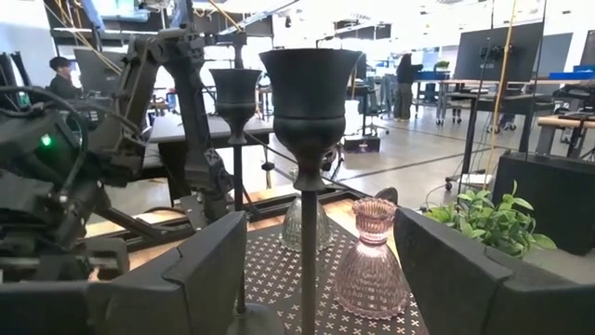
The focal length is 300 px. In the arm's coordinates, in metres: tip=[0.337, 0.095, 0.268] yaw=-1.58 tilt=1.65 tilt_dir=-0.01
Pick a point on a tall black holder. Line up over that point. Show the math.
Tall black holder: pixel (309, 102)
Spot straight below the gripper: (322, 222)
Error right in the image: about -0.005 m
Error up in the image: about -0.008 m (measured in the arm's xy plane; from this camera angle, the point appears above the landing spot)
Image right, in the arm's axes = (cos(yaw), sin(yaw)) = (cos(-1.58), sin(-1.58)) = (-0.009, -1.000)
Image up, in the arm's axes = (-sin(yaw), cos(yaw)) = (1.000, -0.009)
Move = error right * image right + error up * image up = -0.005 * (-0.009, -1.000) + (-0.008) * (1.000, -0.009) = (-0.008, 0.005) m
New position = tip + move = (0.337, 0.095) + (-0.008, 0.005) = (0.329, 0.100) m
Distance to move = sqrt((-0.008)^2 + 0.005^2) = 0.009 m
Lined up before moving (within 0.02 m)? 0.009 < 0.02, so yes
